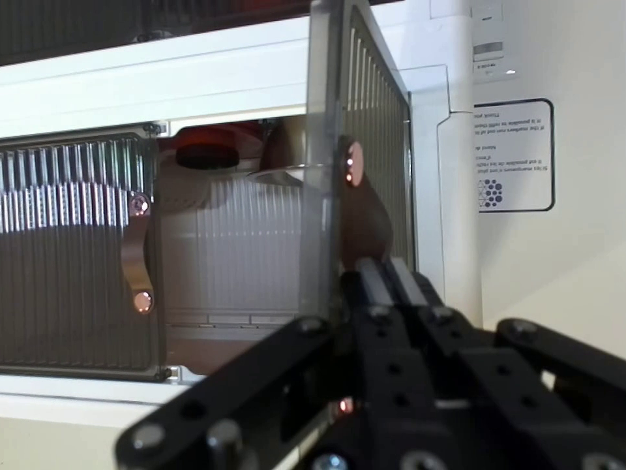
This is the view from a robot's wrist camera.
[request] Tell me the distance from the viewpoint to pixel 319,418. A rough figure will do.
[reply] approximately 12cm
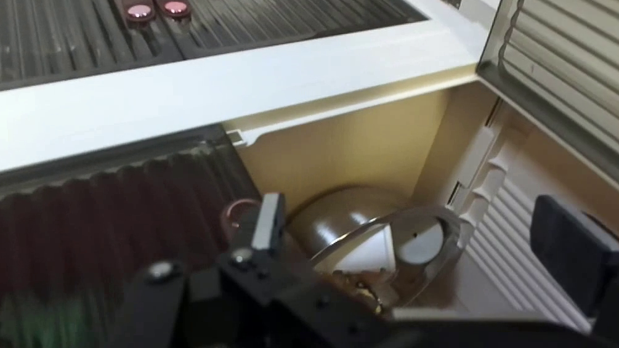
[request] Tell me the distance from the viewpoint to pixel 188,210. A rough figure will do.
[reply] approximately 21cm
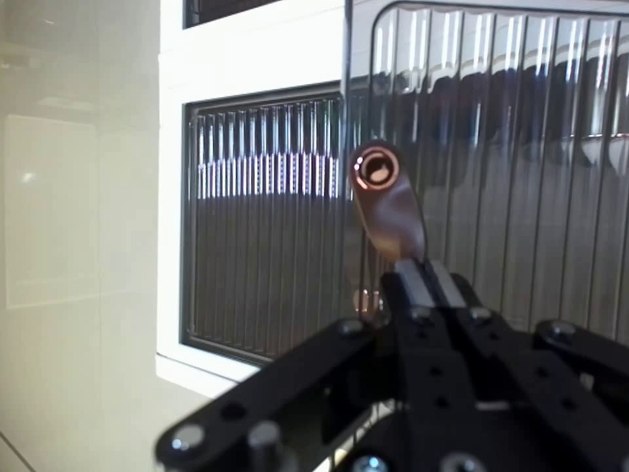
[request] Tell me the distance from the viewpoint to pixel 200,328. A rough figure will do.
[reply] approximately 43cm
